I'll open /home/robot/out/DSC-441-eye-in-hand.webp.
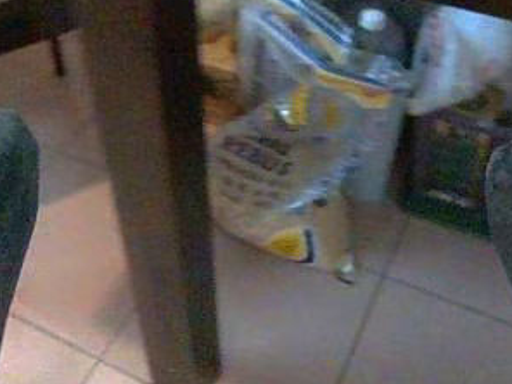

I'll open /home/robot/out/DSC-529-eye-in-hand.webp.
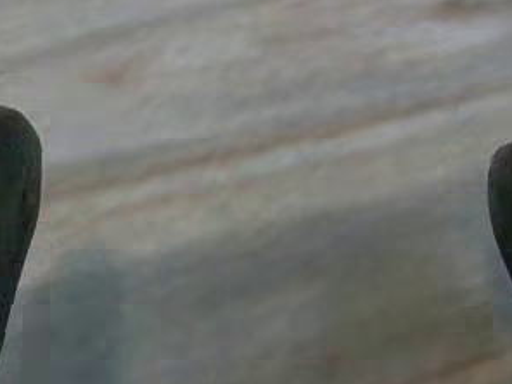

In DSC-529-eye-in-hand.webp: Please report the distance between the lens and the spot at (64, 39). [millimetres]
169
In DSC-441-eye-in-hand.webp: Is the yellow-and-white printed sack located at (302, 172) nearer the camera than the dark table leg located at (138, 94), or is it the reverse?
dark table leg
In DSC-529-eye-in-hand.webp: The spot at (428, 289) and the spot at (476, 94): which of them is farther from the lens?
spot at (476, 94)
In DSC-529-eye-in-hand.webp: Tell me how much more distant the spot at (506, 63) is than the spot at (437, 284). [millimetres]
38
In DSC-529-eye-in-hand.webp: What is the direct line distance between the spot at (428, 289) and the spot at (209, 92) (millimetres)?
64
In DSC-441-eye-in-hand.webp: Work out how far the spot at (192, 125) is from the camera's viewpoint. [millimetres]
560
